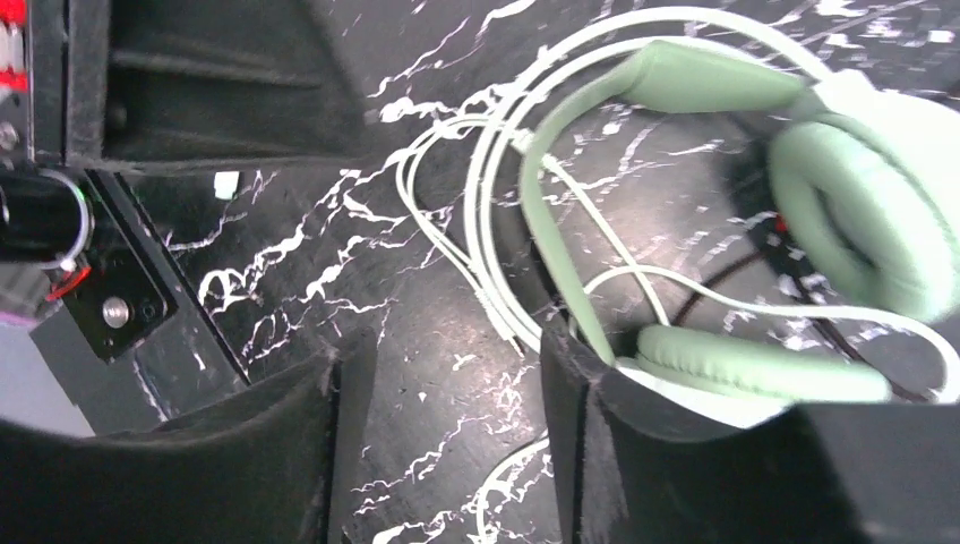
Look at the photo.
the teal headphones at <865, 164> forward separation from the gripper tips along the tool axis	64mm
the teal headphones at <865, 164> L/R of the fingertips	right
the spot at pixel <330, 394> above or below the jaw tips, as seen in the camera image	below
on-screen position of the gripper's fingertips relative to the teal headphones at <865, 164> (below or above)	below
